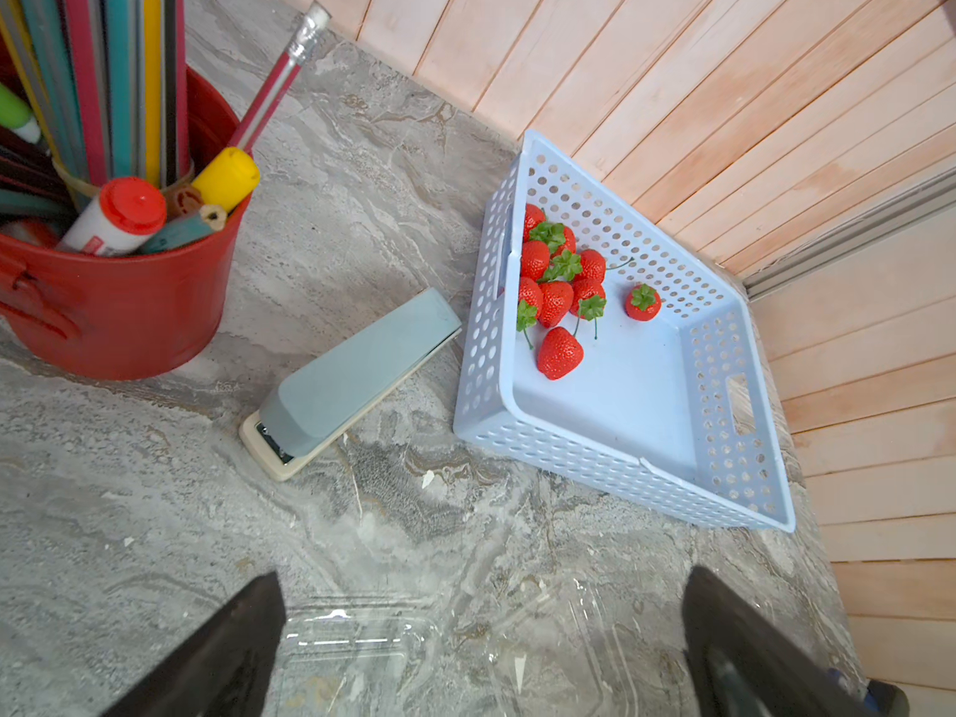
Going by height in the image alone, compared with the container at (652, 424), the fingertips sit lower.
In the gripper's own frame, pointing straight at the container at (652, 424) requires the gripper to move down.
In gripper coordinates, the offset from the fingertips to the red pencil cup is 5.6 inches left, 0.9 inches up and 3.5 inches forward.
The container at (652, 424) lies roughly 15.6 inches from the fingertips.
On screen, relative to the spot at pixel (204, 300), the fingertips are lower.
